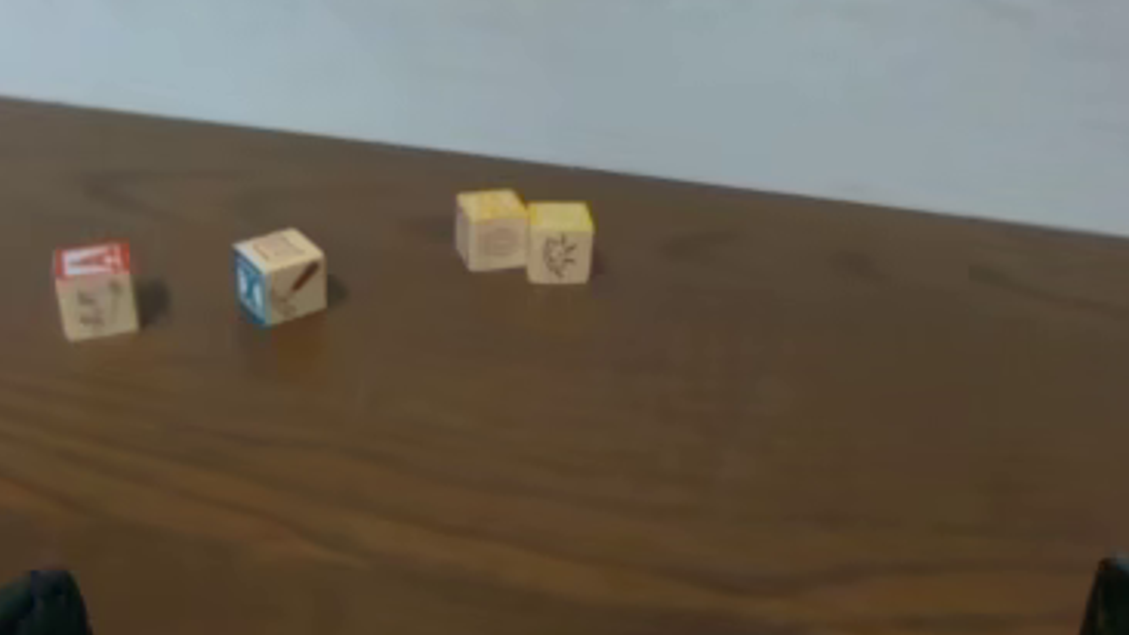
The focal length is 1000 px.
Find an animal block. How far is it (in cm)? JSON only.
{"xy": [282, 260], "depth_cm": 43.1}
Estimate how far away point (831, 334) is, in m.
0.465
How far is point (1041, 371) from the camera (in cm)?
45.1
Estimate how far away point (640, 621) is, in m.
0.312
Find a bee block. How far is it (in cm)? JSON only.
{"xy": [90, 269], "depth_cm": 41.3}
